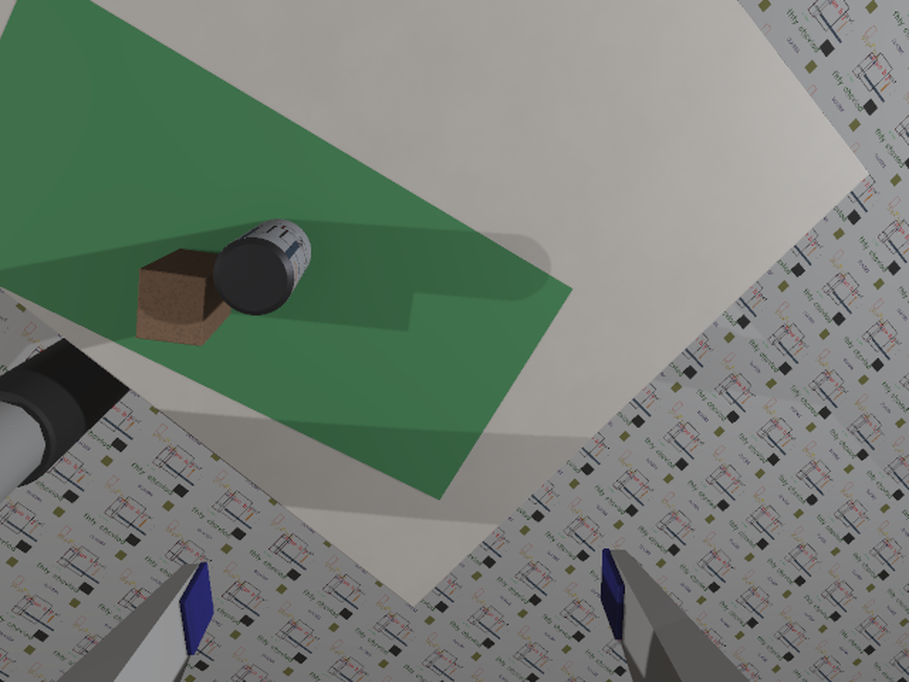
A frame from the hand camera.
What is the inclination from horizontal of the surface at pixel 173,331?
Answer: 0 degrees
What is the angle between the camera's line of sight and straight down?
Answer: 17 degrees
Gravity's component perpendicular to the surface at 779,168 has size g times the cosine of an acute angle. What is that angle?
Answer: 0 degrees
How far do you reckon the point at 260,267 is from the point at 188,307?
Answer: 7 centimetres
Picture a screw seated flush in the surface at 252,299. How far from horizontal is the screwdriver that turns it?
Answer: 90 degrees
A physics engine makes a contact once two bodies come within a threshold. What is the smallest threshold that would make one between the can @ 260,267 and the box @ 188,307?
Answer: 1 centimetre
